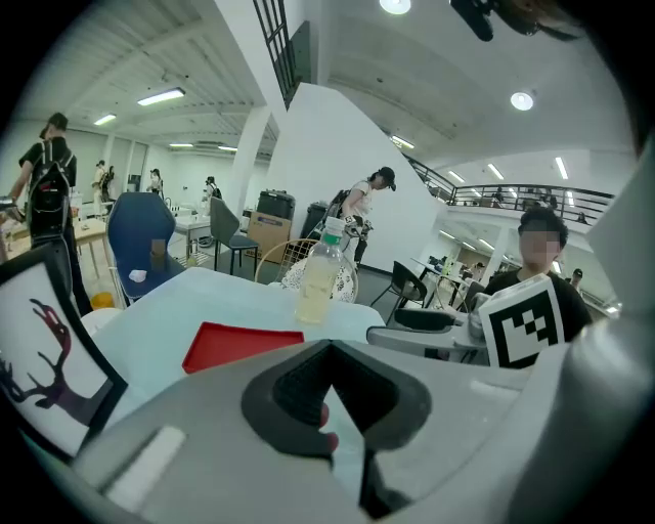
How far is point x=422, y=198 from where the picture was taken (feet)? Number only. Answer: 10.1
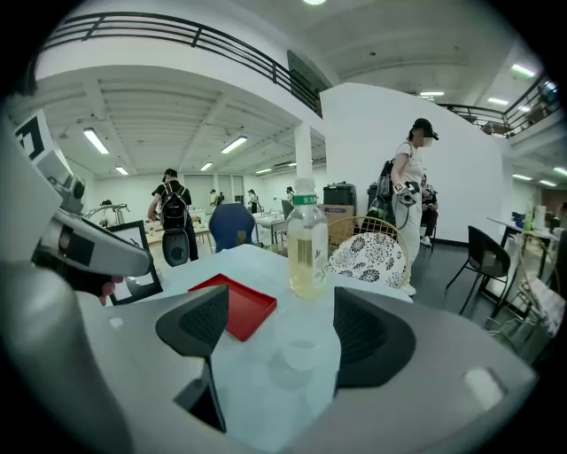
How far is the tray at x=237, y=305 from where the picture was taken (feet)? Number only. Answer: 0.8
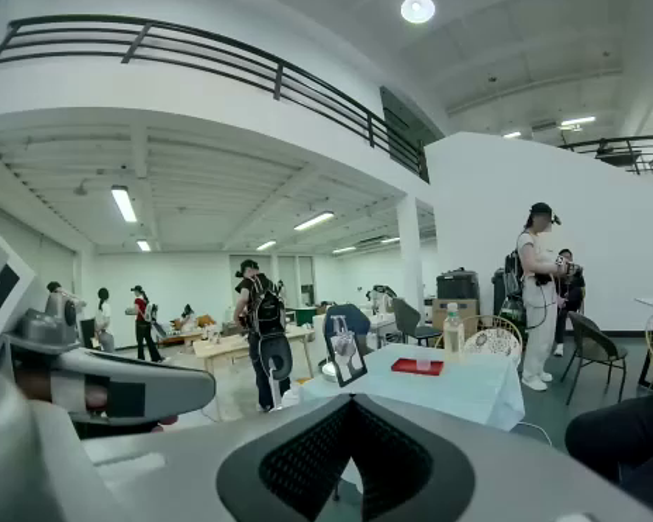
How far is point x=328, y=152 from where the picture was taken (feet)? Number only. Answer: 7.3
